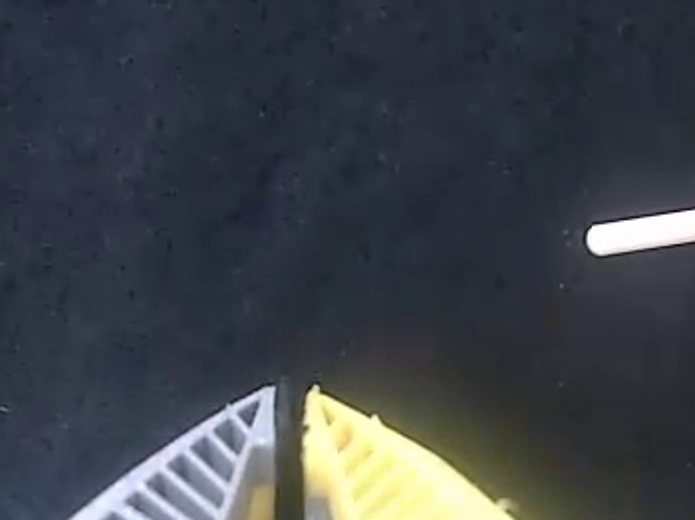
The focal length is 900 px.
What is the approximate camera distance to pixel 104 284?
170 millimetres

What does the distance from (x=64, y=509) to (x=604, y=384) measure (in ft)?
0.33

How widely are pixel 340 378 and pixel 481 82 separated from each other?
63 millimetres

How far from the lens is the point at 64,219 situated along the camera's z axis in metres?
0.17

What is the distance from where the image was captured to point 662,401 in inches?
6.28

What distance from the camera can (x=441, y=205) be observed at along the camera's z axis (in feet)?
0.56

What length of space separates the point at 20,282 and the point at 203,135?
0.144 ft

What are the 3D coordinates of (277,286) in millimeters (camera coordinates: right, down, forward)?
(-13, 5, 168)

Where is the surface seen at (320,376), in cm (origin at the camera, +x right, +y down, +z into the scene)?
(-0.5, 2.1, 16.4)

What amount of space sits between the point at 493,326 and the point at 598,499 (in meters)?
0.04

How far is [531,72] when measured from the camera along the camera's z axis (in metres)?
0.17

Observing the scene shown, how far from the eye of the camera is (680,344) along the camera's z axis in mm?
161

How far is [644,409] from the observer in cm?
15.9

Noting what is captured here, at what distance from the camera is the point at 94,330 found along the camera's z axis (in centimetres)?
16.9

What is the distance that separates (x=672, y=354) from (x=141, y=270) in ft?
0.32

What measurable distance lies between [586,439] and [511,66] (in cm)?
7.2

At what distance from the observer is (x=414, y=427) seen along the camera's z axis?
161 mm

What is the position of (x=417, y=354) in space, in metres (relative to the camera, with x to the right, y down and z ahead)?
(0.013, 0.017, 0.164)
